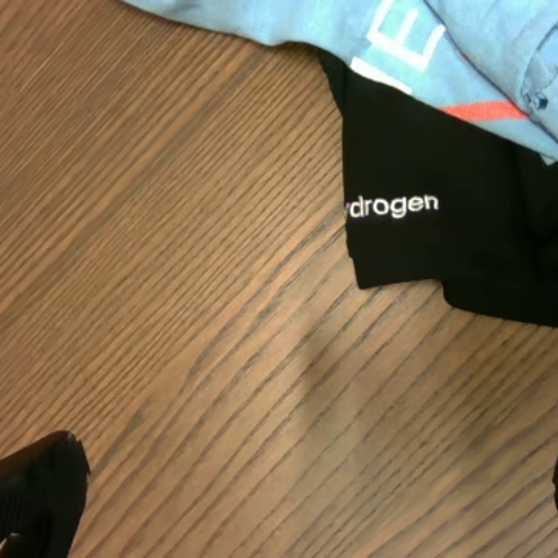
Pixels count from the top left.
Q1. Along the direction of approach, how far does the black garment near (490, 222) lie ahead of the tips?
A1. 13.3 centimetres.

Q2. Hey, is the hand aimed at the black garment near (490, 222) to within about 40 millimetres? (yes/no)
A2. No.

